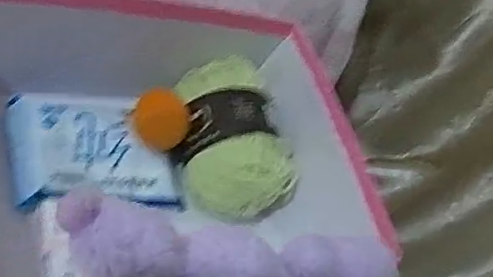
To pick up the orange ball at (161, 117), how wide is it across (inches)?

1.6 inches

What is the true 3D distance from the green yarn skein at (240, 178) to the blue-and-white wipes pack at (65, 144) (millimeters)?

121 millimeters

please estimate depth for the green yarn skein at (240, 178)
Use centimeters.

42.5 centimeters

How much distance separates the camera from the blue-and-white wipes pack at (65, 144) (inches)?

16.1 inches

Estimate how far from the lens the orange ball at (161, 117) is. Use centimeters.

42.5 centimeters

